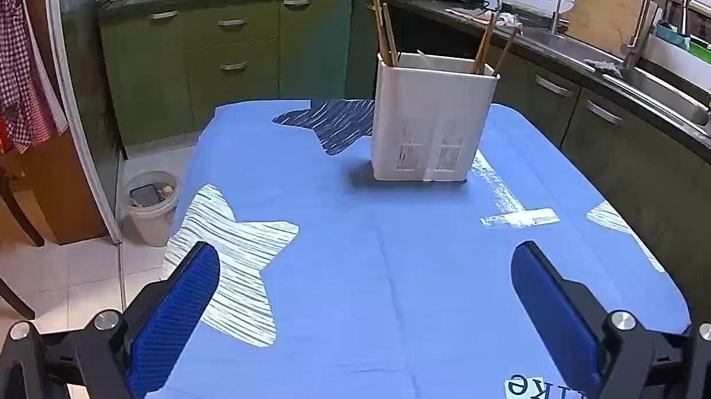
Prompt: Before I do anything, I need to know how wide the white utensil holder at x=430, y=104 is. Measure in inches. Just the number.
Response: 5.6

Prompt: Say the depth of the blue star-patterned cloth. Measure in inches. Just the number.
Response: 23.8

